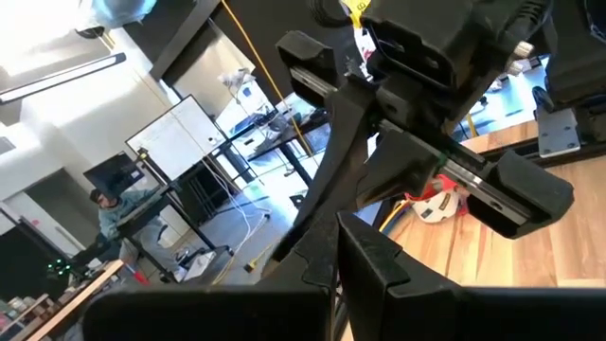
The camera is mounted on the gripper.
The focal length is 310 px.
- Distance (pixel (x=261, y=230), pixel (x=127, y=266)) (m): 1.29
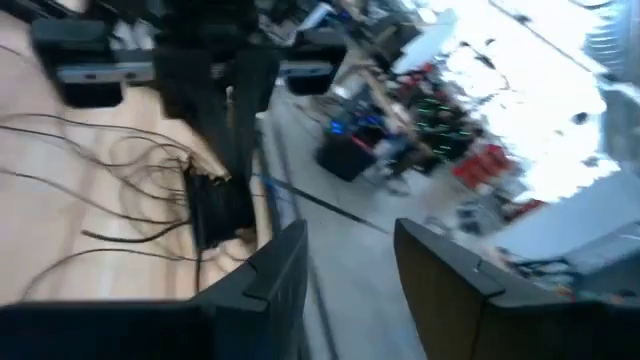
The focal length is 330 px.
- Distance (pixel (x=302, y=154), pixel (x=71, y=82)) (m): 2.66
